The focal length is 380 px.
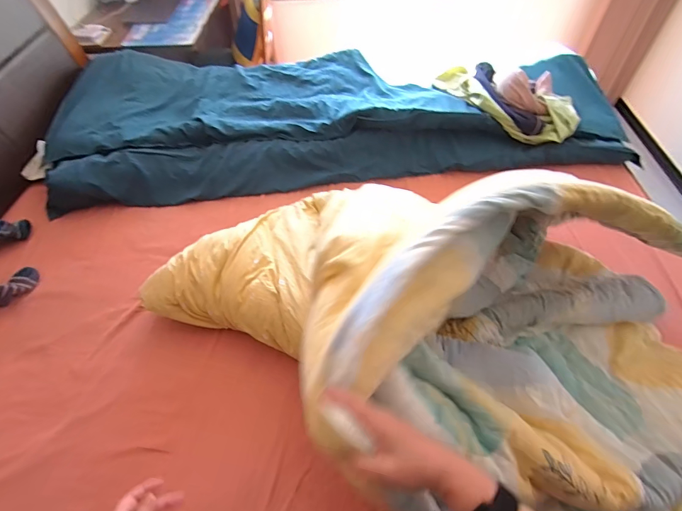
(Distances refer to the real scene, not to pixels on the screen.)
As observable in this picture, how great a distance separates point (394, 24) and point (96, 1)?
5.021 ft

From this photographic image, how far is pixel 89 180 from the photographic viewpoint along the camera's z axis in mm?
1115

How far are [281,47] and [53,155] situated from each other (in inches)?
57.72

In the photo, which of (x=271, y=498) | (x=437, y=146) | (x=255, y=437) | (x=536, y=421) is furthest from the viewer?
(x=437, y=146)

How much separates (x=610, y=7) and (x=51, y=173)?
8.823 feet

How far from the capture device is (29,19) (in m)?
1.298

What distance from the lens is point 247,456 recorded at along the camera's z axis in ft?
2.429

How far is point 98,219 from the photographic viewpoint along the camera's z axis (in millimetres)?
1126

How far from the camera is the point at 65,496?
0.709 m

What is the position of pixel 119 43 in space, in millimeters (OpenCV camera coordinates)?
(-933, -896, 1591)

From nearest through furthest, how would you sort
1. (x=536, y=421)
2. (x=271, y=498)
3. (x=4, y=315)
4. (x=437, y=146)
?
1. (x=536, y=421)
2. (x=271, y=498)
3. (x=4, y=315)
4. (x=437, y=146)

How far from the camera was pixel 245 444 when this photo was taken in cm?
75.5

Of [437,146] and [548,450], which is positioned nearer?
[548,450]

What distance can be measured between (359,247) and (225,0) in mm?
2106

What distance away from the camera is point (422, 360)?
562mm

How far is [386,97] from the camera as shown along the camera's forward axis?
1319 millimetres

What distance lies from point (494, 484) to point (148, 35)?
200.9 cm

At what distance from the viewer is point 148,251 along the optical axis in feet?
3.471

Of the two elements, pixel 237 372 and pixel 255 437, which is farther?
pixel 237 372

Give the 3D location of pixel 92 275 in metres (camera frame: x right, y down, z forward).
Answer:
(-0.665, 0.054, 1.012)

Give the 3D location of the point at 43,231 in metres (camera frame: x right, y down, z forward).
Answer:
(-0.867, -0.069, 1.100)

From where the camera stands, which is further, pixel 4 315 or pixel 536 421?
pixel 4 315

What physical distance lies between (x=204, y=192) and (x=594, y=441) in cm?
111.7
